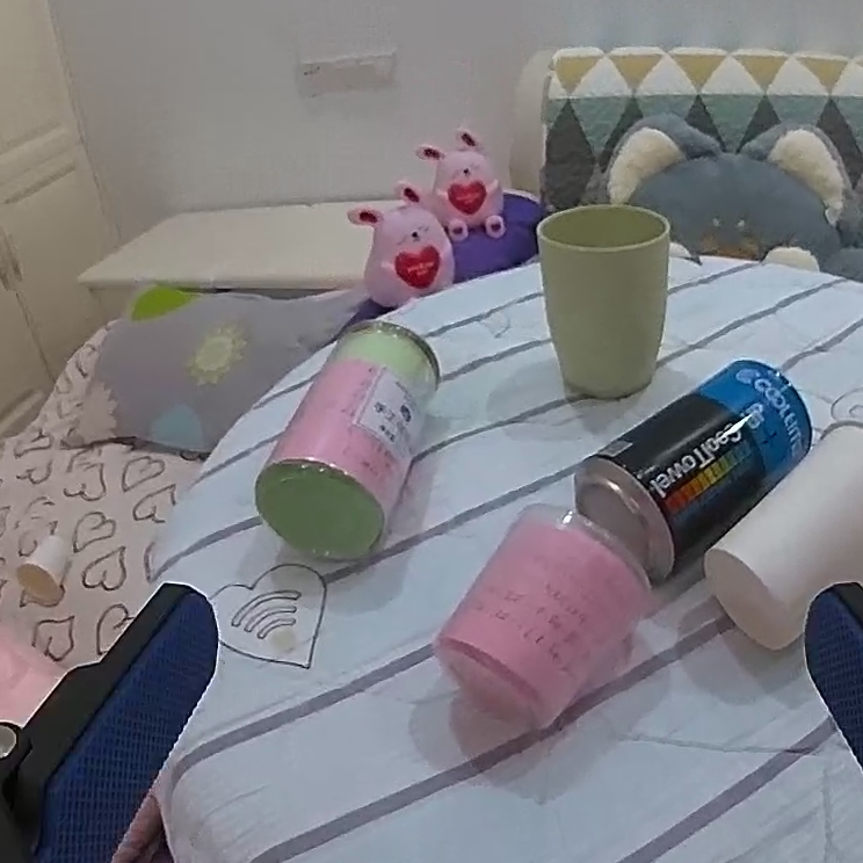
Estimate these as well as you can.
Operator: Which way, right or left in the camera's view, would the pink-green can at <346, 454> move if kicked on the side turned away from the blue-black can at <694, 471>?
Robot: right
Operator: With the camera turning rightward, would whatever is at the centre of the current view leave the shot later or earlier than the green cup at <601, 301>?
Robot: earlier
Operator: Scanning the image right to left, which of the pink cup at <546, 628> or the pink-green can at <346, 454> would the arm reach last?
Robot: the pink-green can
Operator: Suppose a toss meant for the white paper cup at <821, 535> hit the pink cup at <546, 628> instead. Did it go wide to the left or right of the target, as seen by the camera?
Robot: left
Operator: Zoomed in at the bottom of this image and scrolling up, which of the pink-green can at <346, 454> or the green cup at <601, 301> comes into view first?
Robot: the pink-green can
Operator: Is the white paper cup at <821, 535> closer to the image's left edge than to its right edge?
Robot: no
